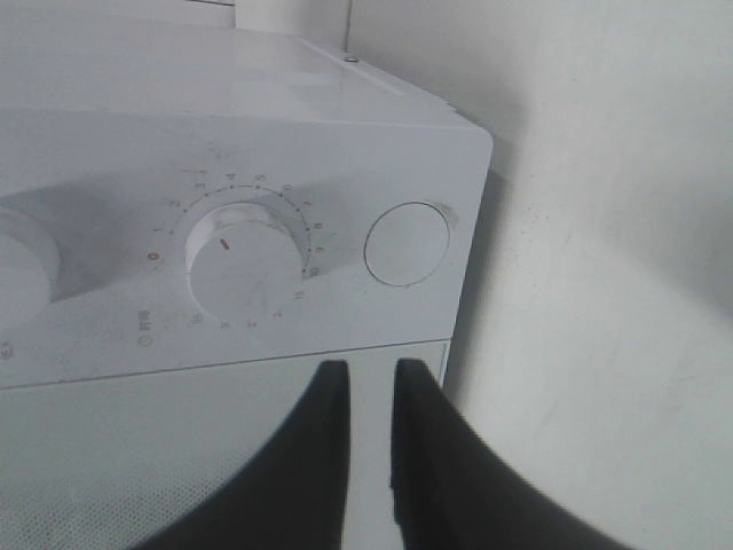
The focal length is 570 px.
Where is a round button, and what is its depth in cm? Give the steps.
Pixel: (408, 241)
Edges: (387, 283), (426, 204)
Span in pixels = √((426 - 387)² + (283 - 204)²) = 88 px
Actual span ≈ 3.5 cm
Distance = focal length · actual span / span in pixels = 570 · 3.5 / 88 = 22.7 cm
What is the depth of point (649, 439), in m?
0.166
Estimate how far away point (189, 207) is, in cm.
18.6
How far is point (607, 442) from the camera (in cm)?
18.2
